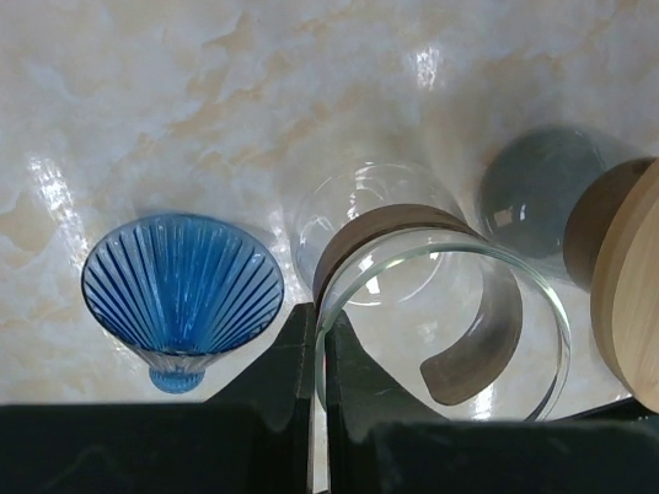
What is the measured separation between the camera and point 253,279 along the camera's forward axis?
260 mm

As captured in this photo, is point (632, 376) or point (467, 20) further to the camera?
point (467, 20)

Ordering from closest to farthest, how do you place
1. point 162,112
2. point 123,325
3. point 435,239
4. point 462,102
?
point 435,239 < point 123,325 < point 162,112 < point 462,102

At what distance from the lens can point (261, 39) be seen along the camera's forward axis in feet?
0.802

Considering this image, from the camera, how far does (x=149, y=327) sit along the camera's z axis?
0.252 metres

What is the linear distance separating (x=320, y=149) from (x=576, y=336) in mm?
222

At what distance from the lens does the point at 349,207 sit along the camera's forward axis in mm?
276

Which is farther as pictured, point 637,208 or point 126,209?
point 126,209

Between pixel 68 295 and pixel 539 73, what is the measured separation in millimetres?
295

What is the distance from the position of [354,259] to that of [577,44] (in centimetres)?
21.2

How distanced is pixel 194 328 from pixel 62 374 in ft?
0.306

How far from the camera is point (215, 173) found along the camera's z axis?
26.2cm

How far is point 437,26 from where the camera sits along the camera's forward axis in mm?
256

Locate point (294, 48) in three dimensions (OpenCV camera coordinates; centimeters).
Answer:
(-1.8, -10.2, 24.8)

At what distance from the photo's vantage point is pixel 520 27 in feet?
0.862

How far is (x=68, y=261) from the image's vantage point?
0.264m

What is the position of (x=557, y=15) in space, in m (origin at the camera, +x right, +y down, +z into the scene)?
(0.123, -0.125, 0.264)

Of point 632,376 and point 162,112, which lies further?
point 162,112

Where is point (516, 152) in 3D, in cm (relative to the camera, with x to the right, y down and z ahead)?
(11.0, -5.5, 28.5)

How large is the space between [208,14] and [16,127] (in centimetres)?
11.3

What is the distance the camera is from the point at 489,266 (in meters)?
0.173

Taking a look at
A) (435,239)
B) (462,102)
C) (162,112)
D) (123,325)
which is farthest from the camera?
(462,102)

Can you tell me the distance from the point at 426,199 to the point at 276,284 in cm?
9.6
